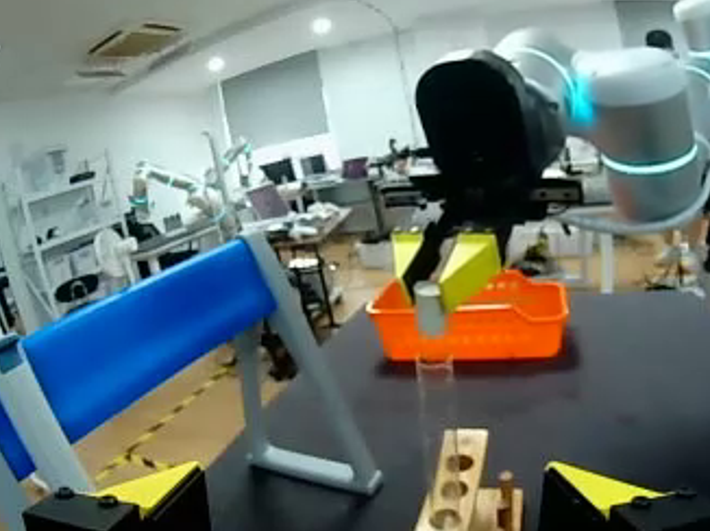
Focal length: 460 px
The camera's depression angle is 15 deg.
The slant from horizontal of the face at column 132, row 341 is 74 deg.
